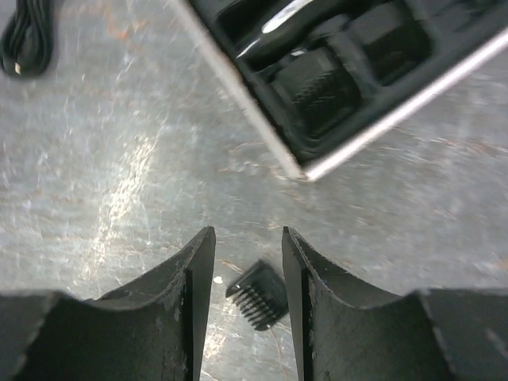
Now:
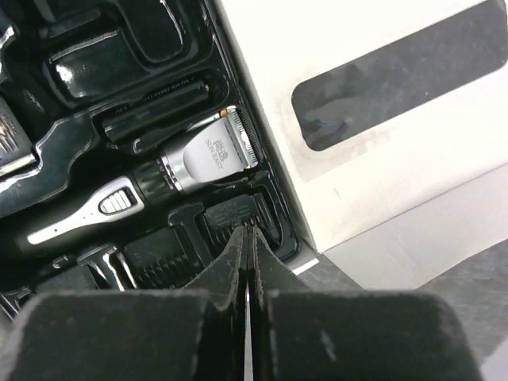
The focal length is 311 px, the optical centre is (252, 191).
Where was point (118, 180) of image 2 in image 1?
out of view
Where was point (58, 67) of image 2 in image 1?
out of view
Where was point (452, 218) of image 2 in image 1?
out of view
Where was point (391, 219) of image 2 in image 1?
out of view
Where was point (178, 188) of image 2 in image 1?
out of view
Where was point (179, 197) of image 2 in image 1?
out of view
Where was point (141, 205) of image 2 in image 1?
out of view
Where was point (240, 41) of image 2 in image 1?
out of view
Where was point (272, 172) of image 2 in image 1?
out of view
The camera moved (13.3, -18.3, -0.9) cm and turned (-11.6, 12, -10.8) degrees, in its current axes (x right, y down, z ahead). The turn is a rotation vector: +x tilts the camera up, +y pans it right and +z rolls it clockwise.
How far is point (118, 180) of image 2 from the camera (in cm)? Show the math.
In image 1: out of view, so can't triangulate
Depth by eye ≈ 19.2 cm
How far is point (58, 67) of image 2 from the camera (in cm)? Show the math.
In image 1: out of view, so can't triangulate
Depth by eye ≈ 18.8 cm
